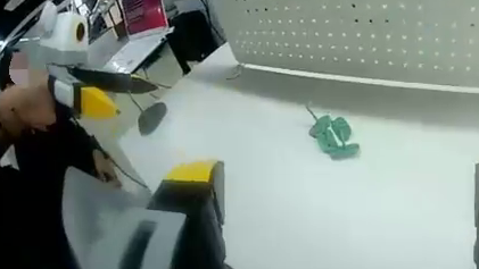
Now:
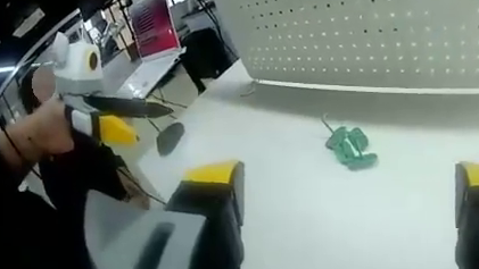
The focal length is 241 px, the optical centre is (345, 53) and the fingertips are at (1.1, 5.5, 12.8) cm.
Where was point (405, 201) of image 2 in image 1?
[388, 194]
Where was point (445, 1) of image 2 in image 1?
out of view
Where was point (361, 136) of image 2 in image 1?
[345, 126]
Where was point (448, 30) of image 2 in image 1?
[440, 26]
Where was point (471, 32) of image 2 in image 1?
[463, 30]
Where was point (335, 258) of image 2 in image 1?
[316, 249]
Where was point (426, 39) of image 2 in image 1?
[417, 33]
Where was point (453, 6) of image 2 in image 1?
[447, 2]
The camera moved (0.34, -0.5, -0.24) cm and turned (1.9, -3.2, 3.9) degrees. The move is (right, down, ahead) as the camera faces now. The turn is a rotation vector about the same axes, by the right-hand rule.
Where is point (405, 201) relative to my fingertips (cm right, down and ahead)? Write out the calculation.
Same point in image 1: (388, 194)
Lens distortion: too large to triangulate
Depth ~ 24.9 cm
Right of the camera ~ 7.3 cm
Down from the camera ~ 18.3 cm
From the fingertips = (right, down, depth) - fingertips = (7.3, 18.3, 24.9) - (1.1, 5.5, 12.8) = (6.2, 12.8, 12.1) cm
Between the fingers? no
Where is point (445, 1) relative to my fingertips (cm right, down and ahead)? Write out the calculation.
Same point in image 1: out of view, so can't triangulate
Depth ~ 30.9 cm
Right of the camera ~ 13.8 cm
Down from the camera ~ -7.1 cm
From the fingertips = (right, down, depth) - fingertips = (13.8, -7.1, 30.9) - (1.1, 5.5, 12.8) = (12.7, -12.6, 18.1) cm
Between the fingers? no
